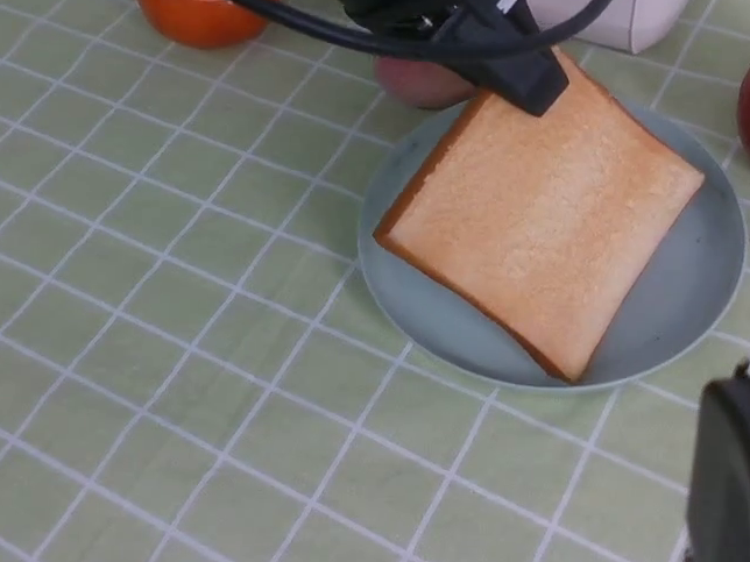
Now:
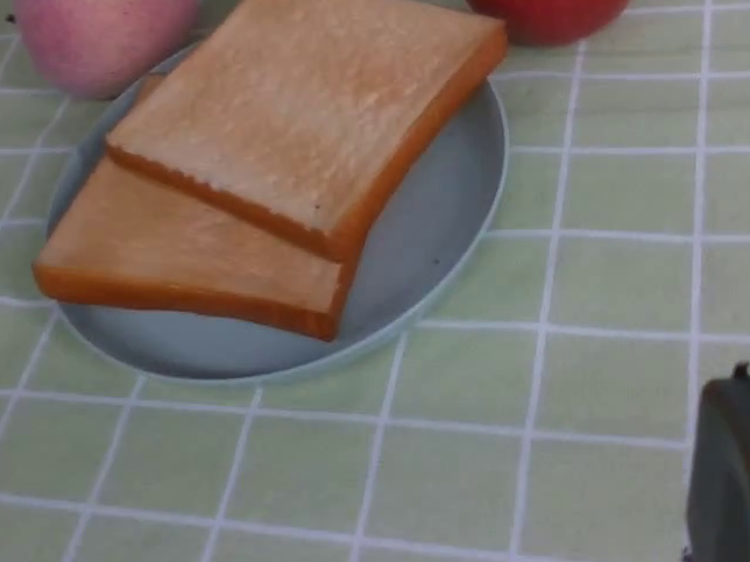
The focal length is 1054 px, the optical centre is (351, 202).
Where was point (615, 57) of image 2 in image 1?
out of view
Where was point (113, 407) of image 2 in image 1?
[385, 361]
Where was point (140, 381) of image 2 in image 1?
[408, 347]
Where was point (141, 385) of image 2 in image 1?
[408, 351]
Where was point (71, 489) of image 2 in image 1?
[345, 410]
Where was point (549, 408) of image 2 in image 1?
hidden
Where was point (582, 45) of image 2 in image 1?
out of view
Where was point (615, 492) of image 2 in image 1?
out of view
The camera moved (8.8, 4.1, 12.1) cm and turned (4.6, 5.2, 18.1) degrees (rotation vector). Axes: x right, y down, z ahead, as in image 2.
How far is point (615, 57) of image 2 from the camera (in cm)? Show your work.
In image 1: out of view, so can't triangulate
Depth by eye ≈ 42.8 cm
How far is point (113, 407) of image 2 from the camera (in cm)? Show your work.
In image 1: (385, 361)
Lens distortion: small
Without the rotation = (385, 361) rotated by (-4.6, -5.2, -18.1) degrees = (352, 444)
Disparity in x = 352 − 113 = 239 px
Pixels from centre = 352 − 351 = 1 px
Depth = (focal length × move right − pixels from centre × move ahead) / disparity = (1054 × 8.8 − 1 × 12.1) / 239 = (9275.2 − 12.1) / 239 = 9263.1 / 239 = 38.8 cm
